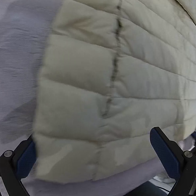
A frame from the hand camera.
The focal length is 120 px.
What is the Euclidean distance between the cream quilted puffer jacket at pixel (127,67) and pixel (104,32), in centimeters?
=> 3.9 centimeters
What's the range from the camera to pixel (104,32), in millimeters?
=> 98 millimeters
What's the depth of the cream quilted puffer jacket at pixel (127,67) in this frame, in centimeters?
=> 11.1 centimeters
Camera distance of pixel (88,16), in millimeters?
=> 92 millimeters
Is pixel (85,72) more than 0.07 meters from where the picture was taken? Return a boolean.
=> true
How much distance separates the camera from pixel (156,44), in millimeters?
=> 133 millimeters
